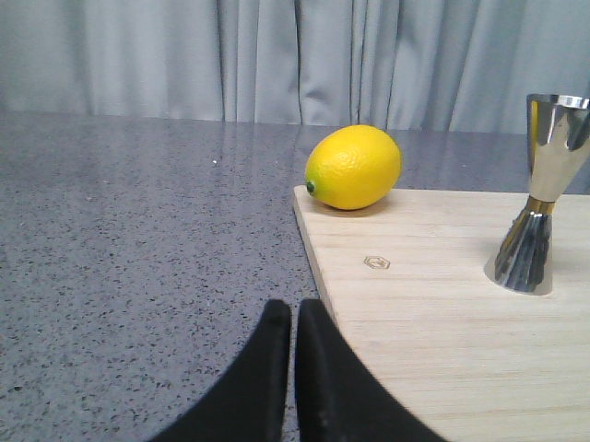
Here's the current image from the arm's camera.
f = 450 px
Side to side, the width of the lemon is about 7.2 cm.
Seen from the camera, the steel jigger lies at a depth of 25.0 cm.
The range from the camera to the lemon is 34.8 cm.
